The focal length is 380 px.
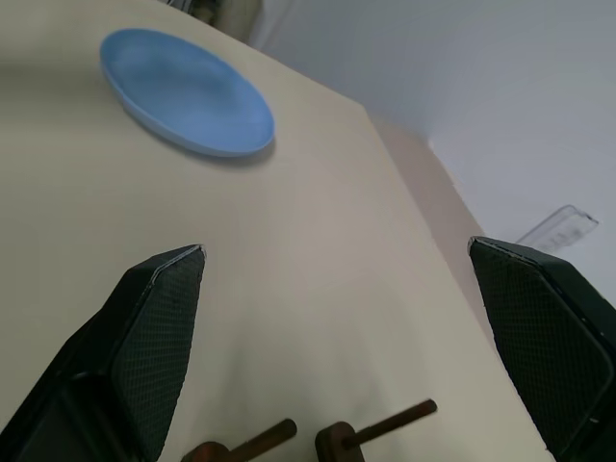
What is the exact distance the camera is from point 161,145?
0.35 metres

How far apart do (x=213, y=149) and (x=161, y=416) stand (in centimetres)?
31.8

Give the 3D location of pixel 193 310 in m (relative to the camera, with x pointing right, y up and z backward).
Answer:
(-0.028, -0.020, -0.096)

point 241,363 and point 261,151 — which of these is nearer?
point 241,363

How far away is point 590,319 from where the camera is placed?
0.06 m

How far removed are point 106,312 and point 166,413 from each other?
27 mm

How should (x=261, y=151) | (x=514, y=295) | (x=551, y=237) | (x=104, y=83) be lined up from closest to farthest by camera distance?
1. (x=514, y=295)
2. (x=104, y=83)
3. (x=261, y=151)
4. (x=551, y=237)

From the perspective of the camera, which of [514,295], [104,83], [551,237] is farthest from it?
[551,237]

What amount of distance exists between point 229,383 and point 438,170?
68.6cm

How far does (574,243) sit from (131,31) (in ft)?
2.28

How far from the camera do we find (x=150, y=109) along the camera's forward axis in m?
0.37

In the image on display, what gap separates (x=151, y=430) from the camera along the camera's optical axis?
6.9 centimetres

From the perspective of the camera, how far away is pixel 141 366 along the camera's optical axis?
0.07m

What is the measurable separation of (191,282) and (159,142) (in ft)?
0.96

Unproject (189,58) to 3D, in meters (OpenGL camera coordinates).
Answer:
(-0.131, 0.198, -0.432)

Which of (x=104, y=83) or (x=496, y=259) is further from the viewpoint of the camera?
(x=104, y=83)

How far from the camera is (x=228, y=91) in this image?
45.9cm

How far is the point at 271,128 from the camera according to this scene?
0.46 m

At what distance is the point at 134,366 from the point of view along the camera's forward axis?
0.06m

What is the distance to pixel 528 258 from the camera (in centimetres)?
7.8

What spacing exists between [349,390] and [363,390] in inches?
0.53

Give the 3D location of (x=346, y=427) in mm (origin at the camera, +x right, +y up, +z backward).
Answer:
(29, -132, -253)
